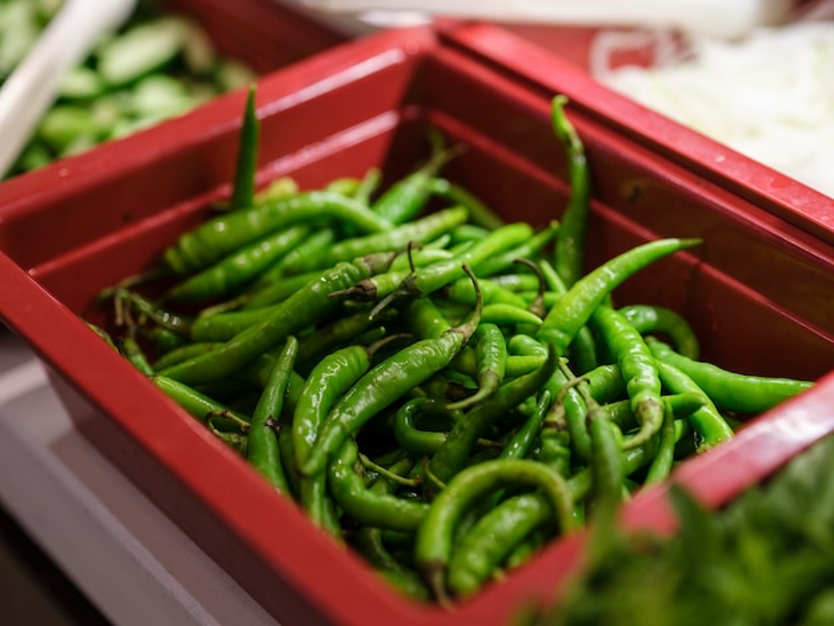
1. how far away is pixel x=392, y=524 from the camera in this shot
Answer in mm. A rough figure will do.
463
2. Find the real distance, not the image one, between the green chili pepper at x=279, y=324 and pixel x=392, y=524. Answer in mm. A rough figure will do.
94
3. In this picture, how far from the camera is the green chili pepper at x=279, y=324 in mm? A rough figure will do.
515
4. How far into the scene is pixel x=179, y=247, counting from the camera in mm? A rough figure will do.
587
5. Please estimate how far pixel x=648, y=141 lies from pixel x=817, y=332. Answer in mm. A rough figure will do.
105
